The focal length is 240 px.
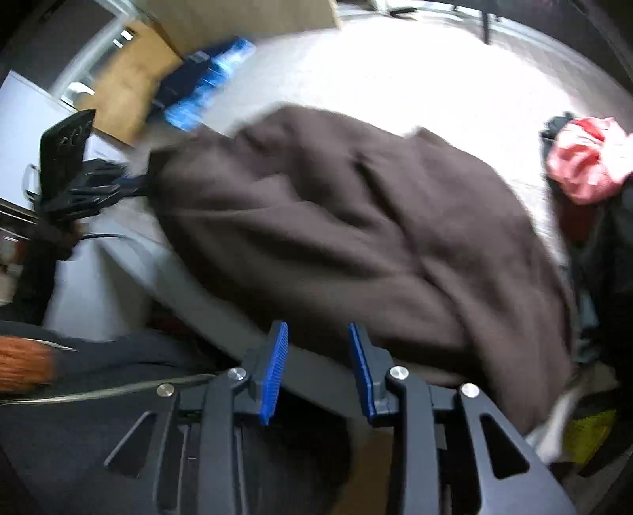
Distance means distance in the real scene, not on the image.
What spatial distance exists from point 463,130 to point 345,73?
0.181 m

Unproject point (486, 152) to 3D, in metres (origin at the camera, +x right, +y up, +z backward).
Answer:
(0.165, 0.110, -0.182)

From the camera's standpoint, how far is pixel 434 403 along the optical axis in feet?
0.198

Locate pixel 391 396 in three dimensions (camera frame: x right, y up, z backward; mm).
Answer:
(23, -42, -68)

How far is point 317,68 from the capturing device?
0.283m

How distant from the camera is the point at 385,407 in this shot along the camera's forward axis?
2.51 inches

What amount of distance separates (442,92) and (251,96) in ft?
0.926

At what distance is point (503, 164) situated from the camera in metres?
0.174

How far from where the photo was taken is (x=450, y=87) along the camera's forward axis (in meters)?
0.207

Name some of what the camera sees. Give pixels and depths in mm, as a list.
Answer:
- table (415, 70): 228 mm
- blue package (205, 82): 369 mm

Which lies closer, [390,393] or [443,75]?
[390,393]

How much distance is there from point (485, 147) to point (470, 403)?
9.30 inches

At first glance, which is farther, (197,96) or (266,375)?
(197,96)

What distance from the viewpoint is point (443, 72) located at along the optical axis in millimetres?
214

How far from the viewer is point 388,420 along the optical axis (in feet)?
0.205

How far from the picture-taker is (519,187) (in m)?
0.165

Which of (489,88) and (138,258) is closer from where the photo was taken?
(489,88)

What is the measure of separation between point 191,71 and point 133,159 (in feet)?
0.887
